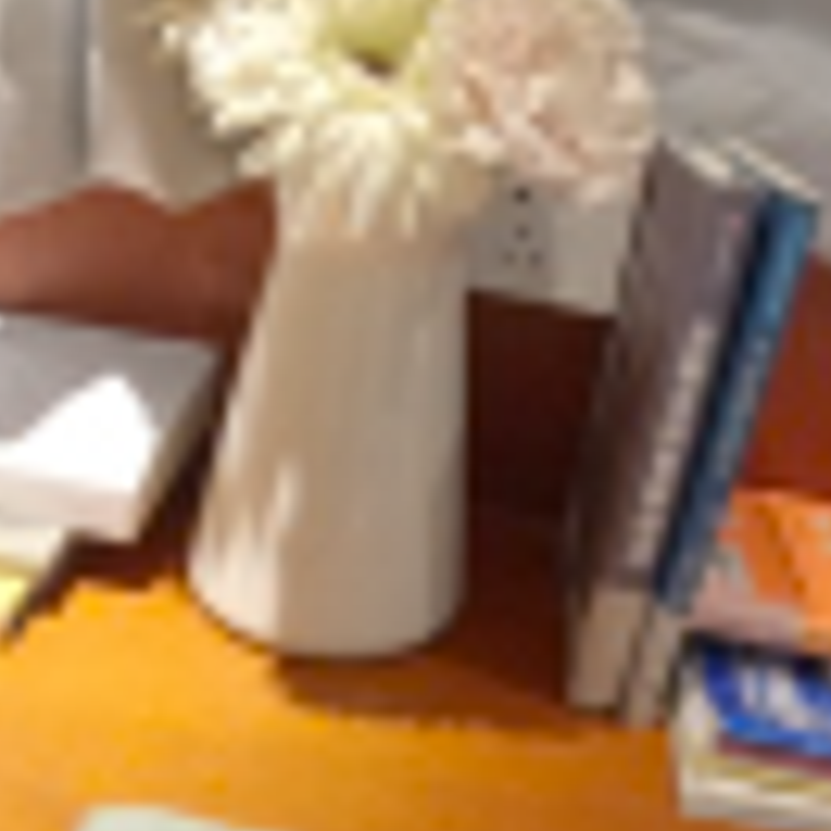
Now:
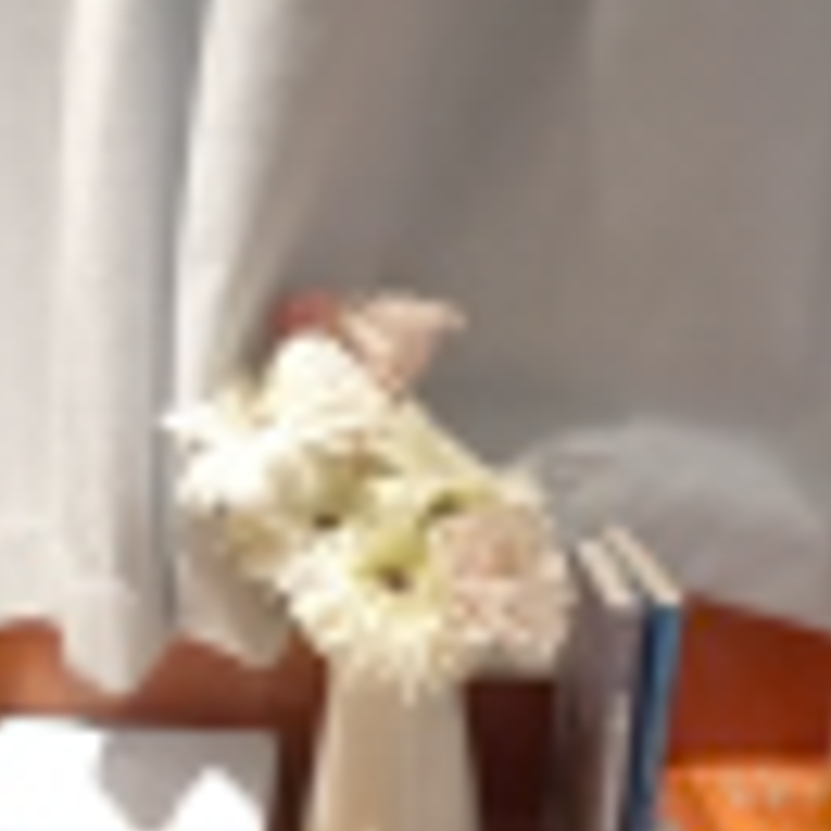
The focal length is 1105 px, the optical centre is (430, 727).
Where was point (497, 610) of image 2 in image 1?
[521, 116]
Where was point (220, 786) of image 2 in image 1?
[116, 395]
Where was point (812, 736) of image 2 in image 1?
out of view
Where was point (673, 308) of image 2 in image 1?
out of view
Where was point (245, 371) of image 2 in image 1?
out of view
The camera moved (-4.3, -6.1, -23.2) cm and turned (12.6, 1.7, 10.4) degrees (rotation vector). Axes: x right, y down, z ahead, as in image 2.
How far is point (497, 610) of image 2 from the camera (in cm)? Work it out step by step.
In image 1: (521, 116)
Lens distortion: too large to triangulate
Depth ≈ 57.5 cm
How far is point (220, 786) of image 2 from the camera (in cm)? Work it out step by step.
In image 1: (116, 395)
Lens distortion: too large to triangulate
Depth ≈ 78.1 cm
